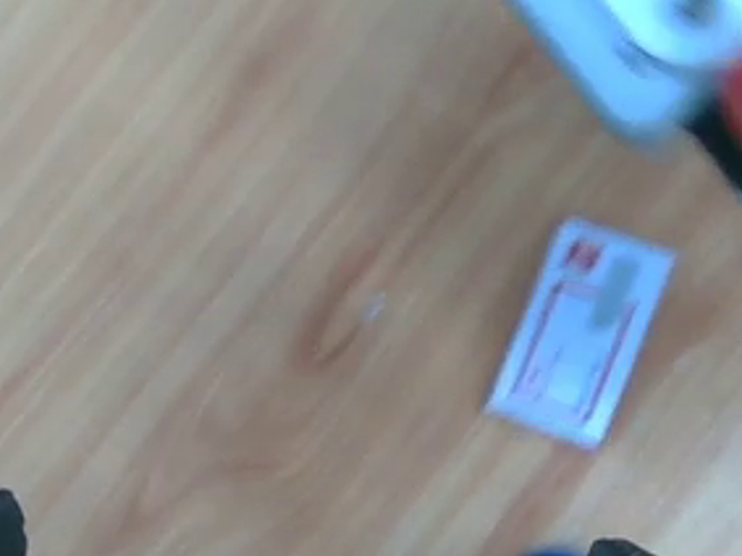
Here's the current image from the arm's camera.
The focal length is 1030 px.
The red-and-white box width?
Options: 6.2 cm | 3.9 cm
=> 3.9 cm
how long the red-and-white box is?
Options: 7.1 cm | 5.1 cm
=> 7.1 cm
